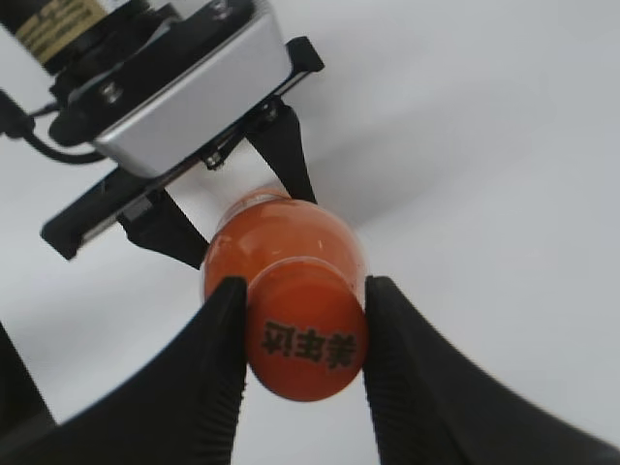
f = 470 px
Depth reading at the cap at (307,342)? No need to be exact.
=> Roughly 104 millimeters.
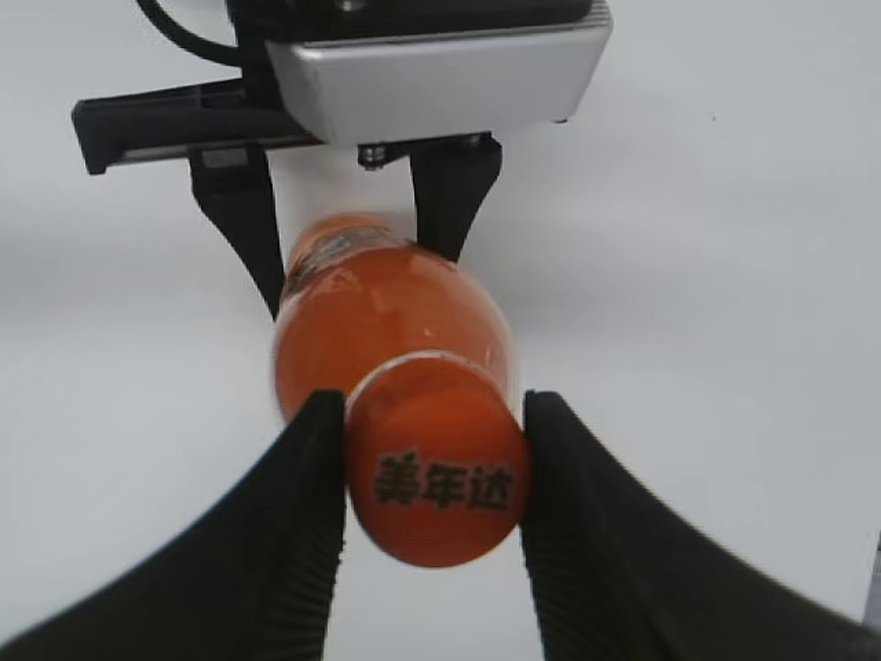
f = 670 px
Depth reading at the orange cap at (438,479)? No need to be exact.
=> Roughly 105 millimeters.
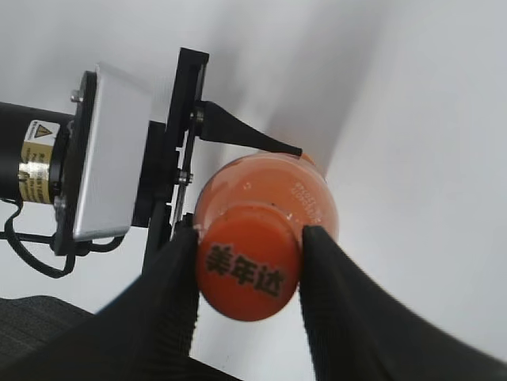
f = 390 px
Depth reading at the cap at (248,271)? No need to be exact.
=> Roughly 103 millimeters.
